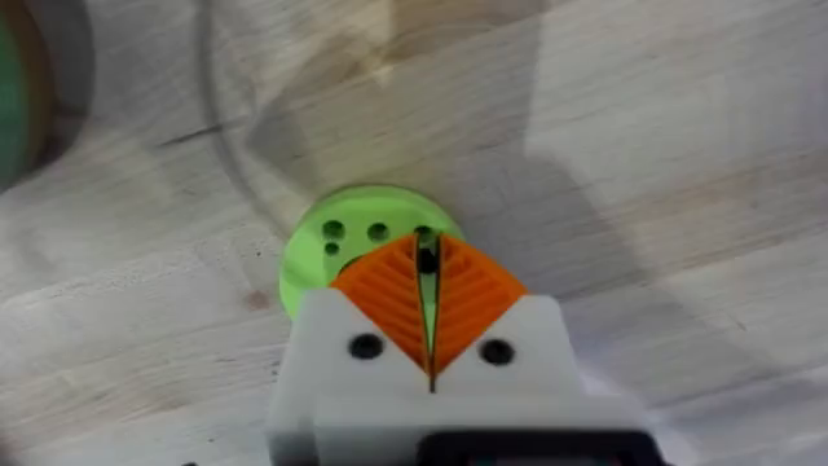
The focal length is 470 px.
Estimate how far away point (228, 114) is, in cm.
20.0
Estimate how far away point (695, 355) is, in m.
0.259
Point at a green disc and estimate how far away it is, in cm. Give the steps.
Position in the image: (356, 240)
Edge pixels: (278, 272), (431, 199)
Apparent size = √((431 − 278)² + (272 − 199)²) = 170 px
Real size ≈ 7.5 cm
Depth = focal length × real size ÷ apparent size = 470 × 7.5 ÷ 170 = 20.7 cm
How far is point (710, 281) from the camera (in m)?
0.239
